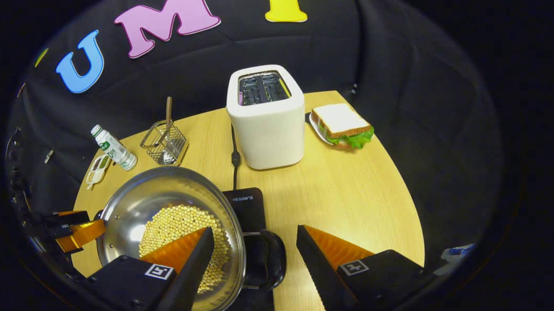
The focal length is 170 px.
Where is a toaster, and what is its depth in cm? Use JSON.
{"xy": [266, 117], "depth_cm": 22.8}
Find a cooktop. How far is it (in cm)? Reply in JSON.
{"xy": [247, 211], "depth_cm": 24.4}
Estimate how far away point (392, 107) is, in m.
0.54
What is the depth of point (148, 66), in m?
0.47
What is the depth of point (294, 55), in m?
0.53
